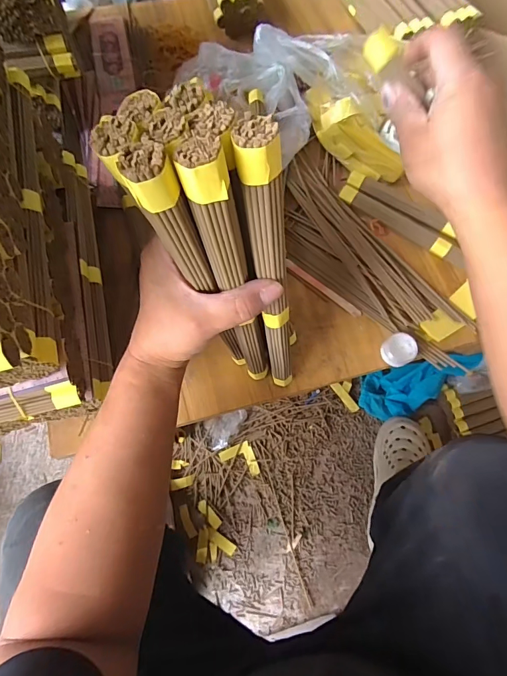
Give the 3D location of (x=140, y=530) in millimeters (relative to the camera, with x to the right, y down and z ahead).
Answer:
(-84, 143, 279)

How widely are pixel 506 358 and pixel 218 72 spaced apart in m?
0.542

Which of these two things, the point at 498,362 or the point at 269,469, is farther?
the point at 269,469

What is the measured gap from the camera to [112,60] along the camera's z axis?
0.620 m

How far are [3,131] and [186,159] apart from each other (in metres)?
0.249

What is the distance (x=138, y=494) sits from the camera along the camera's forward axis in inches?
11.13

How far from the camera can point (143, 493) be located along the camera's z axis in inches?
11.19

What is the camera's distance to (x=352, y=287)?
486 mm

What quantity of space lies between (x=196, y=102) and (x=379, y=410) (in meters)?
0.797

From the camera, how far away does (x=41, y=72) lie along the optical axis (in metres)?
0.479

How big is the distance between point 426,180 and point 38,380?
0.342m

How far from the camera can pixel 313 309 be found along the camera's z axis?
19.08 inches

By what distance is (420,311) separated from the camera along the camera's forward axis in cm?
47.5

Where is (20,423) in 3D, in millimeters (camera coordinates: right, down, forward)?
(-228, 84, 370)

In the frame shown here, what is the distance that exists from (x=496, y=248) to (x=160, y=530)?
1.109ft

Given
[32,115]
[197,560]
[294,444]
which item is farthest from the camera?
[294,444]

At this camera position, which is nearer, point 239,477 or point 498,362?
point 498,362

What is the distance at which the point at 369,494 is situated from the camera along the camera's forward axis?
800mm

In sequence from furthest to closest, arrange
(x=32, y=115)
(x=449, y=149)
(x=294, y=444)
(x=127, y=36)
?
(x=294, y=444) → (x=127, y=36) → (x=32, y=115) → (x=449, y=149)

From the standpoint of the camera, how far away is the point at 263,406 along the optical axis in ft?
2.808

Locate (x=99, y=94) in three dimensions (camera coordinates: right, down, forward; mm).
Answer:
(-241, -379, 588)

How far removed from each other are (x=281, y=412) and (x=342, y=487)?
203 millimetres

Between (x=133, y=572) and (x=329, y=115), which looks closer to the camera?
(x=133, y=572)
